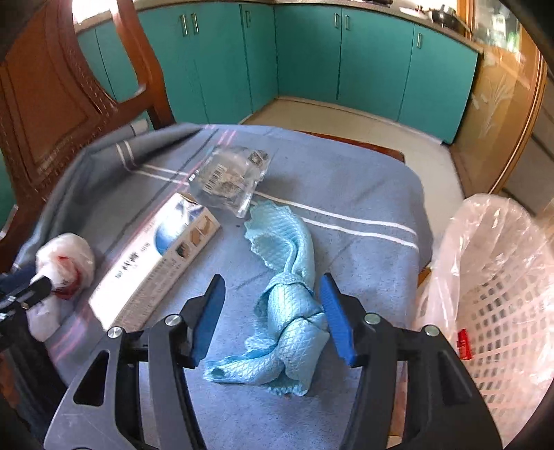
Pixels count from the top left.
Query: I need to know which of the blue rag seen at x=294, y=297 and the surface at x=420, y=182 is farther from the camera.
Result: the surface at x=420, y=182
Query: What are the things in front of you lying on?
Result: A table covered with dark blue cloth
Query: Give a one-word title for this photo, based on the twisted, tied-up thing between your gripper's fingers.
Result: Knot
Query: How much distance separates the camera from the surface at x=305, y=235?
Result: around 15.6 centimeters
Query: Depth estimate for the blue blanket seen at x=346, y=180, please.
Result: around 19.8 centimeters
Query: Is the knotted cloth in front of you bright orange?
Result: No, it's teal.
